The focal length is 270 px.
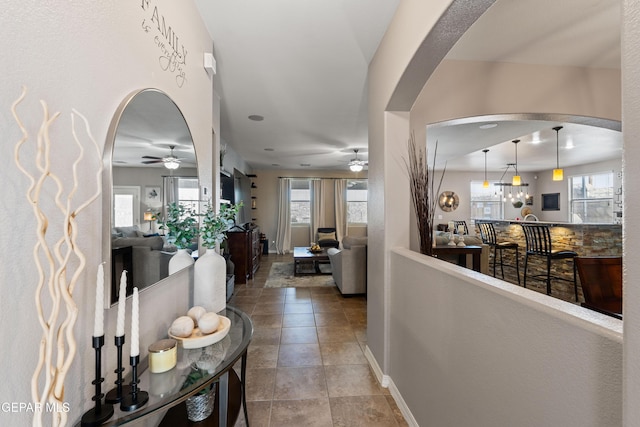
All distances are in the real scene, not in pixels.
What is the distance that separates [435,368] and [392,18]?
7.39 feet

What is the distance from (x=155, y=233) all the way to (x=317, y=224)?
7285mm

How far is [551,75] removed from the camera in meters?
2.57

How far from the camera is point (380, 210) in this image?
226cm

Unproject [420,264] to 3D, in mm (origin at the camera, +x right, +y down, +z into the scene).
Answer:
(606, 307, 1653)

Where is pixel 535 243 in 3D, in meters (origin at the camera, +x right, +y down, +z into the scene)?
(3.33, 0.46, 4.24)

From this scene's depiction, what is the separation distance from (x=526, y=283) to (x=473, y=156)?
135 inches

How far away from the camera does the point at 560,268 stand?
166 inches

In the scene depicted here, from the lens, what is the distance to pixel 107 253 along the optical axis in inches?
36.9

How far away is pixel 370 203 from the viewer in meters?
2.61

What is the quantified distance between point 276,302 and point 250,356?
142 centimetres

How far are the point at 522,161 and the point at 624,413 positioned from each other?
853 centimetres

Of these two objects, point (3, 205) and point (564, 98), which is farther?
point (564, 98)

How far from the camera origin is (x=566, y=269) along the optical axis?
13.5 ft

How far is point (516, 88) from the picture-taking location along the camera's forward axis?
255 cm

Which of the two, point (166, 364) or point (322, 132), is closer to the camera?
point (166, 364)

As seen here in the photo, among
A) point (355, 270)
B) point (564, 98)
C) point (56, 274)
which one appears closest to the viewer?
point (56, 274)

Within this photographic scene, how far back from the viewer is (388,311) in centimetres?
212

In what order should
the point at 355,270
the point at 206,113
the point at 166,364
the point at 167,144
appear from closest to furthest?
the point at 166,364
the point at 167,144
the point at 206,113
the point at 355,270

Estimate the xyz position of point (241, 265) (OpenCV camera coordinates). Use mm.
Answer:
(-1428, 946, 4988)

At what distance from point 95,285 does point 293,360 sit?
2032mm

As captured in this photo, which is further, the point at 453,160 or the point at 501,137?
the point at 453,160

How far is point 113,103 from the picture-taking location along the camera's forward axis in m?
1.00
